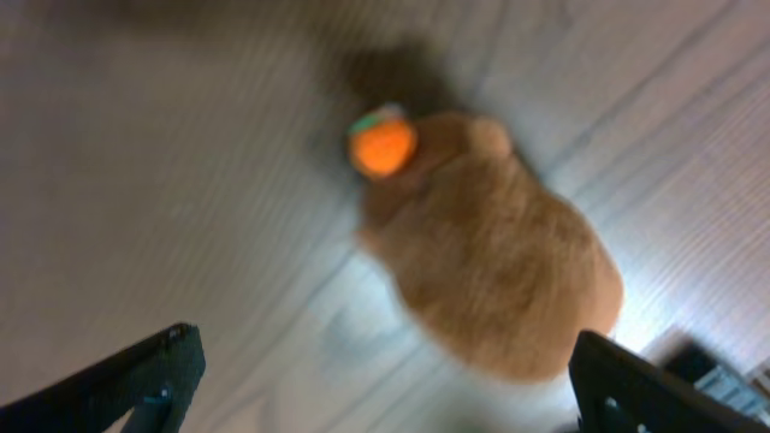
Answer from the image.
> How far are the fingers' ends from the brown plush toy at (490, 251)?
64 millimetres
